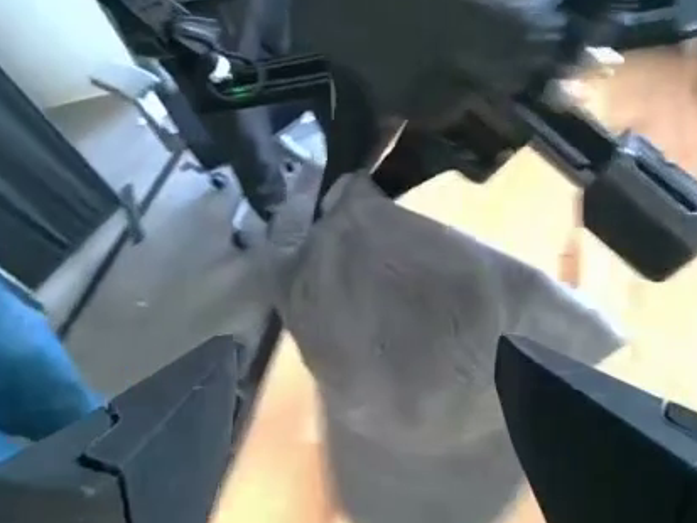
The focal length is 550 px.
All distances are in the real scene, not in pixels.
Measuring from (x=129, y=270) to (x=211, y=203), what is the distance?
410 mm

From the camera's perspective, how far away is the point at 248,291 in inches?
68.20

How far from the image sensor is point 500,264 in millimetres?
187

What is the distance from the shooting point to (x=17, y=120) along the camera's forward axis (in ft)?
6.24

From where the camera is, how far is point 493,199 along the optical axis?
481 millimetres

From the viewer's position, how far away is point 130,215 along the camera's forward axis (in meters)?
2.25

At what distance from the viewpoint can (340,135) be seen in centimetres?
19.4

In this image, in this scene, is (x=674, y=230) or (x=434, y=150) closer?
(x=674, y=230)

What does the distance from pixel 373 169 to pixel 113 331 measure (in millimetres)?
1883

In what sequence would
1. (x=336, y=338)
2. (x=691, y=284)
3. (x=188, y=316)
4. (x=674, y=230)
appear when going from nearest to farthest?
(x=674, y=230)
(x=336, y=338)
(x=691, y=284)
(x=188, y=316)

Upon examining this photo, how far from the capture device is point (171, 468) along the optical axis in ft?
0.23

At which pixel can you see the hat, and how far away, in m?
(424, 363), 0.203 m

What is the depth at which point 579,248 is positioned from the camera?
1.373 feet

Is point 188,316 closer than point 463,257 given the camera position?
No

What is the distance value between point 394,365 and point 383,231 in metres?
0.05

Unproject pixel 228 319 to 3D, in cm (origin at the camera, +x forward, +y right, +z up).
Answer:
(168.6, -37.5, -18.1)

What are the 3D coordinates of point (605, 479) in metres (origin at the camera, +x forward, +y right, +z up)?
(0.074, 0.034, -0.029)

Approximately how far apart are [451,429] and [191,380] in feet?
0.50
